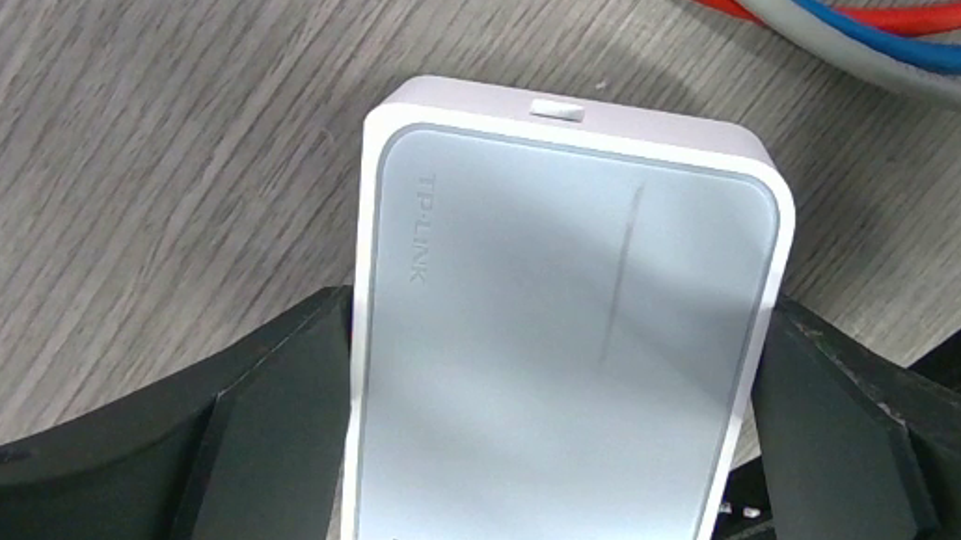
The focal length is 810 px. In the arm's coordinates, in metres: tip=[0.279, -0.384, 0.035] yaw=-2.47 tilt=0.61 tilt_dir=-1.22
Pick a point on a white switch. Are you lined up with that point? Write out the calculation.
White switch: at (565, 373)
Going straight down, the gripper lands at: (544, 305)
Error right in the image ≈ 0.001 m
Error up in the image ≈ -0.007 m
Image right, in the arm's axes = (cos(yaw), sin(yaw)) = (cos(-2.47), sin(-2.47)) = (-0.783, -0.622)
Image up, in the arm's axes = (-sin(yaw), cos(yaw)) = (0.622, -0.783)
Move = error right × image right + error up × image up = 0.001 × (-0.783, -0.622) + (-0.007) × (0.622, -0.783) = (-0.005, 0.005) m
Target = tip + move = (0.279, -0.384) + (-0.005, 0.005) = (0.274, -0.379) m
Distance to move = √((-0.005)² + 0.005²) = 0.007 m
Lined up (within 0.02 m)? 0.007 < 0.02, so yes
